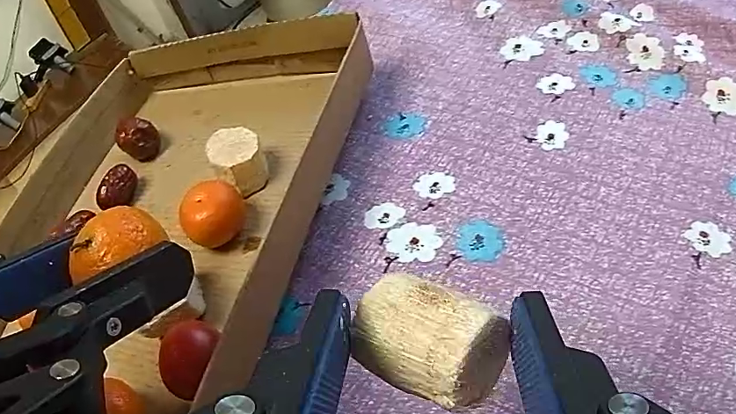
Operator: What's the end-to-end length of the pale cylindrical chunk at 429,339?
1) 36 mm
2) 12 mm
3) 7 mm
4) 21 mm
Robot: 1
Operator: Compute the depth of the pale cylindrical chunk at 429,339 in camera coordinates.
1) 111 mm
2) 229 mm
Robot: 1
